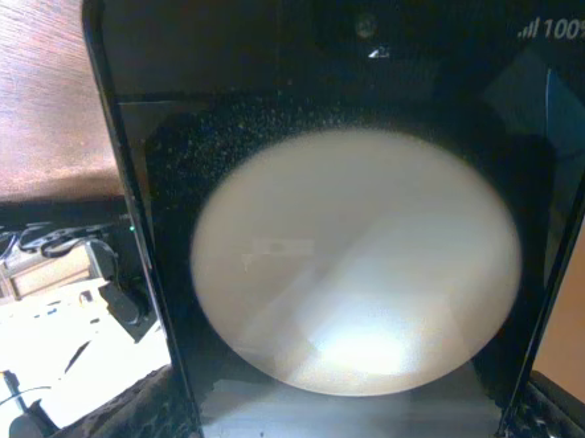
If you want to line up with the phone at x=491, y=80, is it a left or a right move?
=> Right.
